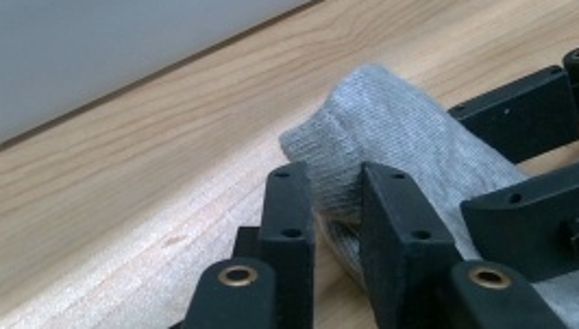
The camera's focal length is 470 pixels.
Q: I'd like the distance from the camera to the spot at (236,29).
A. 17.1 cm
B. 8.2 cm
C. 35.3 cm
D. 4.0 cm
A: A
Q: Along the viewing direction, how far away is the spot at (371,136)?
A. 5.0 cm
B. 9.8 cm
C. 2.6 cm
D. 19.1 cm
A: B
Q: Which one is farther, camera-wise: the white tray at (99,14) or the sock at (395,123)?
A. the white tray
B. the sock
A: A
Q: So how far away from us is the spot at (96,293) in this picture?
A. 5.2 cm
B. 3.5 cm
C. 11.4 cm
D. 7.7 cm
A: C
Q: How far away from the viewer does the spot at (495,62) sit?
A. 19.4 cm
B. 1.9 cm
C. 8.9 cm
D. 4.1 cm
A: A
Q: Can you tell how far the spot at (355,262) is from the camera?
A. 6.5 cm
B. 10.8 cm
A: B
